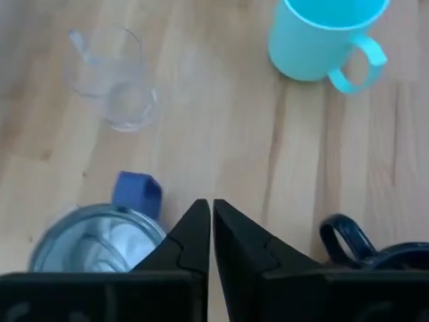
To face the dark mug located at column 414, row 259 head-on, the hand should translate 13.8 centimeters to the right and 6.6 centimeters down.
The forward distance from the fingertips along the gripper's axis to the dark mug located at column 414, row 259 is 5.6 centimeters.
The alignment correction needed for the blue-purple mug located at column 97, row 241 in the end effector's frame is 6.7 centimeters to the left and 5.6 centimeters down.
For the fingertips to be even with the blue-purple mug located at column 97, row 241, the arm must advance 6.2 centimeters.
